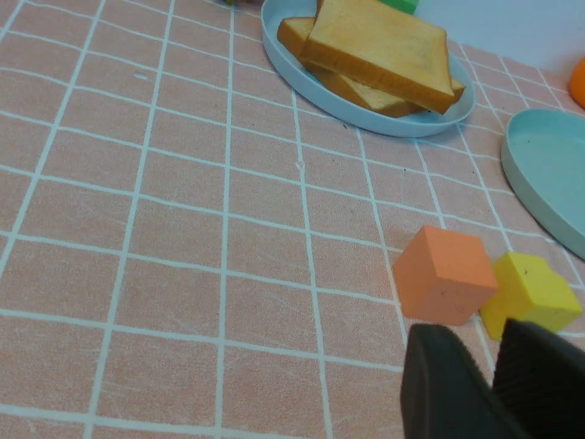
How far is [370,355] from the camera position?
0.292 meters

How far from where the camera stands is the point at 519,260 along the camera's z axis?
0.987 ft

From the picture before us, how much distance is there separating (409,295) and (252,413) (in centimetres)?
11.0

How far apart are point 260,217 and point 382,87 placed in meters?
0.155

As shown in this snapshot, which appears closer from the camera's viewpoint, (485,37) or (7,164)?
(7,164)

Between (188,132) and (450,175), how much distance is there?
0.213 metres

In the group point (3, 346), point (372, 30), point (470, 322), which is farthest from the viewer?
point (372, 30)

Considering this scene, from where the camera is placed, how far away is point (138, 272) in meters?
0.265

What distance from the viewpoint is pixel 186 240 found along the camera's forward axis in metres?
0.294

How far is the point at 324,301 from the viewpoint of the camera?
0.305 meters

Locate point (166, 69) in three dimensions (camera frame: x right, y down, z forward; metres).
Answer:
(-0.093, -0.110, 0.402)

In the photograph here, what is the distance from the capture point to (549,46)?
591mm

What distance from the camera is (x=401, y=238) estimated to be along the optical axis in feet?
1.225

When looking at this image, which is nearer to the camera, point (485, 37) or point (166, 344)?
point (166, 344)

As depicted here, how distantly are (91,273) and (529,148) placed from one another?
386 millimetres

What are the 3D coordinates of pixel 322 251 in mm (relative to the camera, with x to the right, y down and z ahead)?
(18, 19, 334)

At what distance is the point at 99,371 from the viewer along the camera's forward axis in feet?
0.726

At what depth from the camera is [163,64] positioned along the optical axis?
0.404m

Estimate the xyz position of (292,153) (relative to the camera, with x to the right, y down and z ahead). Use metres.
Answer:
(0.000, -0.047, 0.390)

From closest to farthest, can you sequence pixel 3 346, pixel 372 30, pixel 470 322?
pixel 3 346 < pixel 470 322 < pixel 372 30

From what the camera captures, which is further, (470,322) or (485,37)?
(485,37)

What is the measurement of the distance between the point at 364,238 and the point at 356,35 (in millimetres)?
163

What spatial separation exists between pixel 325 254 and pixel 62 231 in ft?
0.490
